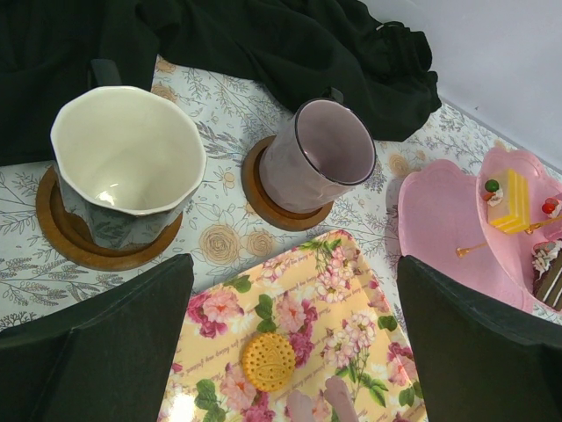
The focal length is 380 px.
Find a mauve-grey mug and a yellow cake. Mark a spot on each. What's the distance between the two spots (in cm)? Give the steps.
Mauve-grey mug: at (339, 164), depth ≈ 39.2 cm
Yellow cake: at (509, 211), depth ≈ 39.1 cm
Offset in the image plane ≈ 18.4 cm
Depth offset = 39.2 - 39.1 = 0.1 cm
Total distance = √(offset in the image plane² + depth offset²) = √(18.4² + 0.1²) = 18.4 cm
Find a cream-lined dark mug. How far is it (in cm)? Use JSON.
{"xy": [130, 153], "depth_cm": 28.3}
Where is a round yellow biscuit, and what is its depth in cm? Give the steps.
Pixel: (270, 352)
Opposite edges: (256, 336), (282, 387)
Apparent size = √((282 - 256)² + (387 - 336)²) = 57 px
Real size ≈ 4.8 cm
Depth = focal length · real size / apparent size = 380 · 4.8 / 57 = 32.0 cm
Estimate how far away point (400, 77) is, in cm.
53.5
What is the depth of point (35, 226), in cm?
28.2
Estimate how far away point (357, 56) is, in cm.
50.5
